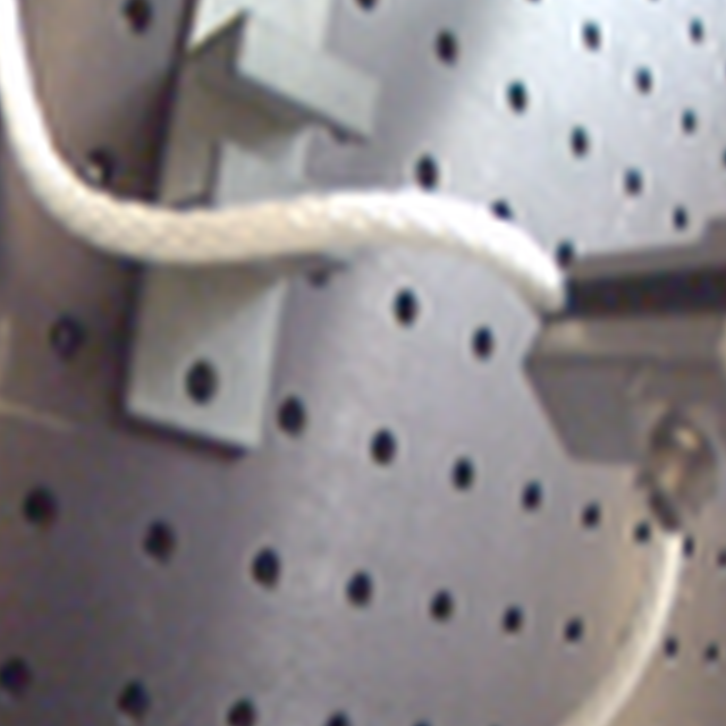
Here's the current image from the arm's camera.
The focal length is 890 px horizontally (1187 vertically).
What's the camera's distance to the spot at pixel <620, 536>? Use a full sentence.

The distance between the camera and the spot at pixel <620, 536> comes out to 24.9cm.

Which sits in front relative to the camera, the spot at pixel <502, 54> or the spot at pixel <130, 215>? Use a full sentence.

Measured from the camera, the closer of the spot at pixel <502, 54> and the spot at pixel <130, 215> is the spot at pixel <130, 215>.

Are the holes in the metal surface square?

No, they're round.

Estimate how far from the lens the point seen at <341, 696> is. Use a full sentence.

In camera coordinates, the point seen at <341, 696> has a depth of 19.4cm.

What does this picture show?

A blurry close-up of a grey metal surface dotted with rows of dark holes, with metal pieces on it and a white cord running across.

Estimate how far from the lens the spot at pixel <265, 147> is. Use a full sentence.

The spot at pixel <265, 147> is at a depth of 17.7cm.

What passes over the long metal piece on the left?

A thick white cord.

